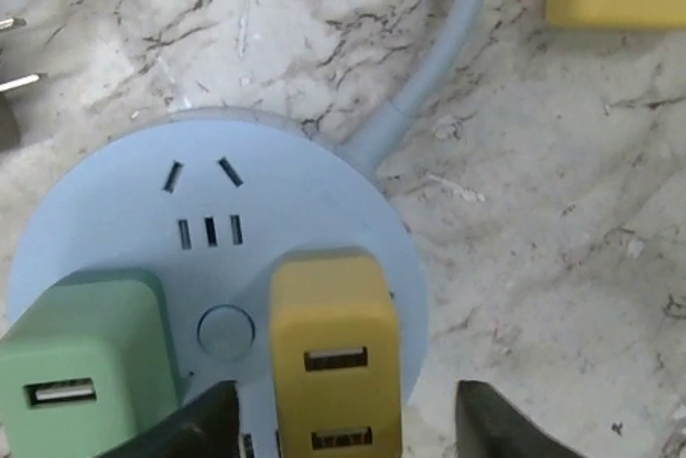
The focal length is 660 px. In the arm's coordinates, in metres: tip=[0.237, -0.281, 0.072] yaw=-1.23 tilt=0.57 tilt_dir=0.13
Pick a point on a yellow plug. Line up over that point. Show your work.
Yellow plug: at (335, 327)
Spot straight below the gripper: (348, 394)
Error right in the image ≈ -0.004 m
Error up in the image ≈ 0.022 m
Image right, in the arm's axes = (cos(yaw), sin(yaw)) = (cos(-1.23), sin(-1.23)) = (0.334, -0.942)
Image up, in the arm's axes = (-sin(yaw), cos(yaw)) = (0.942, 0.334)
Move = error right × image right + error up × image up = -0.004 × (0.334, -0.942) + 0.022 × (0.942, 0.334) = (0.019, 0.011) m
Target = tip + move = (0.237, -0.281) + (0.019, 0.011) = (0.256, -0.270) m
Distance to move = √(0.019² + 0.011²) = 0.022 m
Already lined up (within 0.02 m)? 0.022 ≥ 0.02, so no
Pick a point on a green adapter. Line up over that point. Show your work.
Green adapter: at (81, 358)
Spot straight below the gripper: (348, 394)
Error right in the image ≈ -0.051 m
Error up in the image ≈ 0.018 m
Image right, in the arm's axes = (cos(yaw), sin(yaw)) = (cos(-1.23), sin(-1.23)) = (0.334, -0.942)
Image up, in the arm's axes = (-sin(yaw), cos(yaw)) = (0.942, 0.334)
Move = error right × image right + error up × image up = -0.051 × (0.334, -0.942) + 0.018 × (0.942, 0.334) = (0.000, 0.054) m
Target = tip + move = (0.237, -0.281) + (0.000, 0.054) = (0.237, -0.227) m
Distance to move = √(0.000² + 0.054²) = 0.054 m
Already lined up (within 0.02 m)? 0.054 ≥ 0.02, so no
